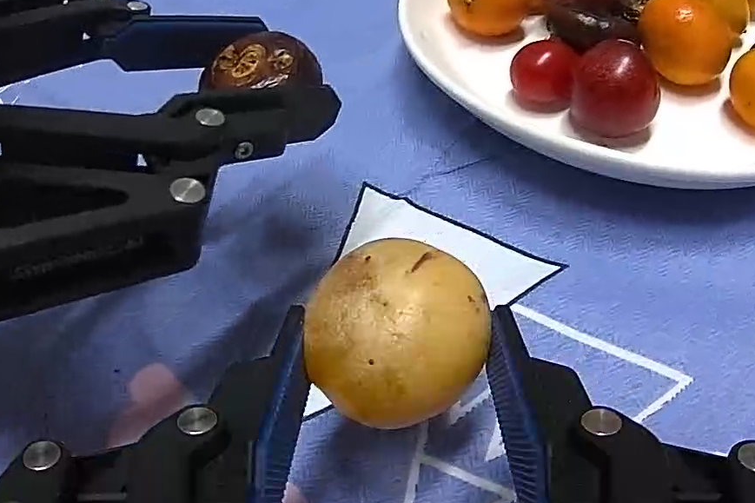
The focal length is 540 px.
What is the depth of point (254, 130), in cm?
13.3
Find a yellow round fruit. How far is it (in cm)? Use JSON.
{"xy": [396, 333], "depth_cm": 9.9}
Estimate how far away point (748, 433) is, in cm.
12.6
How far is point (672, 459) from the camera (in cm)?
7.1
